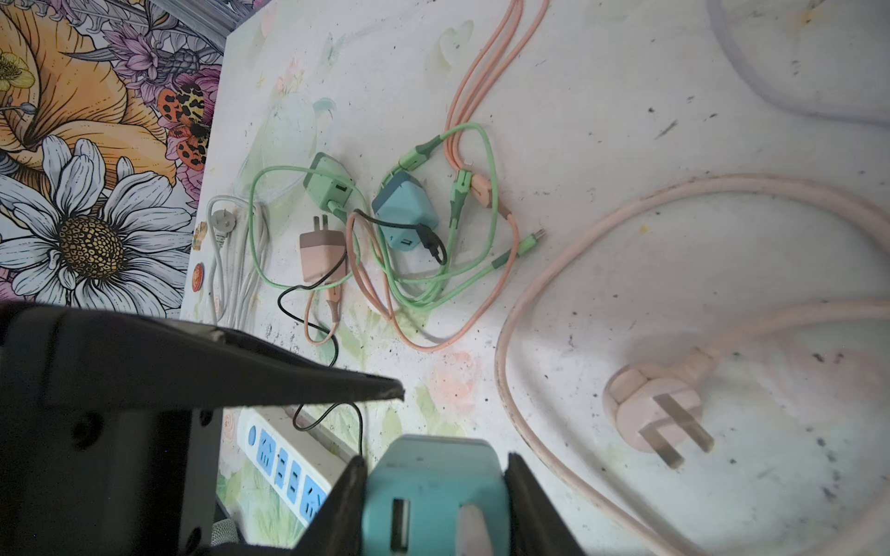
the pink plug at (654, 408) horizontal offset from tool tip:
0.097 metres right
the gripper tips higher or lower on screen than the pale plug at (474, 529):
higher
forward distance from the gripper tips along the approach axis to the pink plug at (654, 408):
0.037 metres
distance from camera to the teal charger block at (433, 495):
0.076 metres
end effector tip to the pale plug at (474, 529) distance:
0.027 metres
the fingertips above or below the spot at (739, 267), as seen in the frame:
below
